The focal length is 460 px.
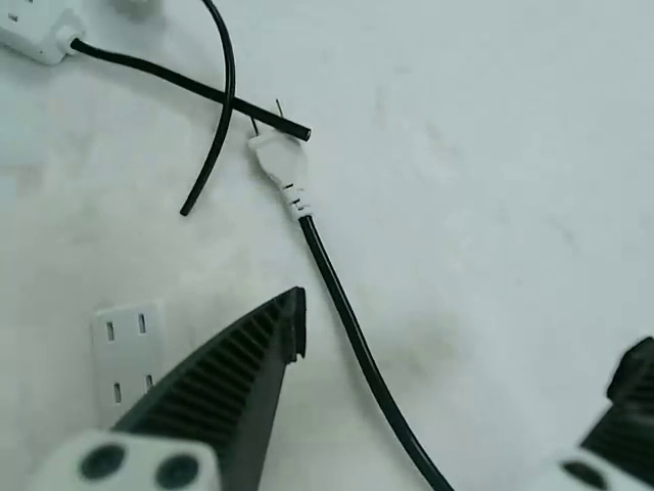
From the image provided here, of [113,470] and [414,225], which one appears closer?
[113,470]

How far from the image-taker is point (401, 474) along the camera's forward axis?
6.37 inches

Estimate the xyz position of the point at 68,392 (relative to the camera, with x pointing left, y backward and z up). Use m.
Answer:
(0.101, -0.187, -0.061)

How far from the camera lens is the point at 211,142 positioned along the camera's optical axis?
20.6 cm

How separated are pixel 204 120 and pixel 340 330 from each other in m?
0.112

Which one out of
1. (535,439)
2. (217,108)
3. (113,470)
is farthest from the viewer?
(217,108)

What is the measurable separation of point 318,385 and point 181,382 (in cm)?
8.8

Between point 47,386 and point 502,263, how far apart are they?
0.612ft

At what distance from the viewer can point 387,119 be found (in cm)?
19.6

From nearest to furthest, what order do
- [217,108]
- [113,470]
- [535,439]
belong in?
[113,470] < [535,439] < [217,108]

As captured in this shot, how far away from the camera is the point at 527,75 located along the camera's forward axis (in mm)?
193

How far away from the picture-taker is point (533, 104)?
0.189 metres

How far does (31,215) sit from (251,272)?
109 millimetres

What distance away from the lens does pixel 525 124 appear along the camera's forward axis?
18.7 centimetres

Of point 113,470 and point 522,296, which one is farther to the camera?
point 522,296

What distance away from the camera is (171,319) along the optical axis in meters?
0.187

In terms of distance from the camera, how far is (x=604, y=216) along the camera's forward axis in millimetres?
175

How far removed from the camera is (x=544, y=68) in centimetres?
19.2

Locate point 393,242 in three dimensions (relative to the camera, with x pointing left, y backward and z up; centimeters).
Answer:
(-2.8, -18.3, -0.2)

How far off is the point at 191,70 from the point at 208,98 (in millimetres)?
18

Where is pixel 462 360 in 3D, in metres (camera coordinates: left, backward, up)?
(-0.051, -0.169, -0.044)

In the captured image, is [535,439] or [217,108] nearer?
[535,439]

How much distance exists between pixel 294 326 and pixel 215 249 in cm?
8.0
